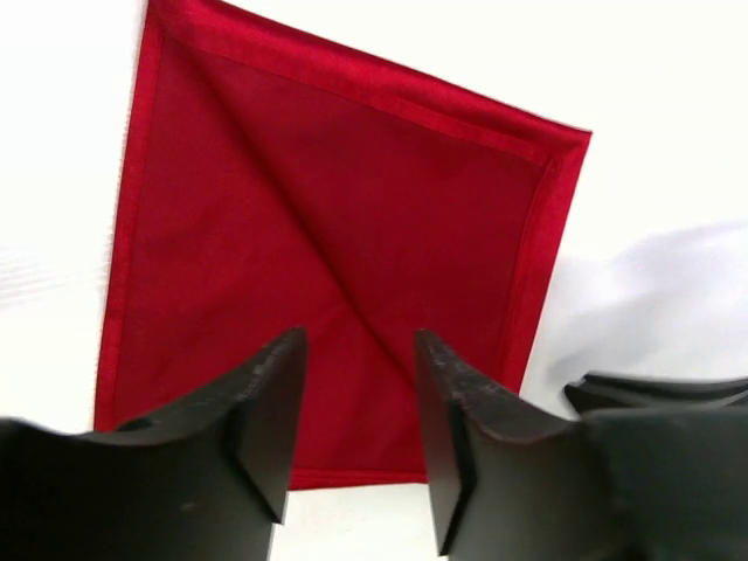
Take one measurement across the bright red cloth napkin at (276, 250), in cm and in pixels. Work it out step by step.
Actual span ≈ 24.7 cm
Endpoints: (120, 206), (536, 323)
Span in the image = √((536 - 120)² + (323 - 206)²) = 432 px
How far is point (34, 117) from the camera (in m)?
0.191
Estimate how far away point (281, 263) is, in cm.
23.6
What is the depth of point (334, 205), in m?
0.235
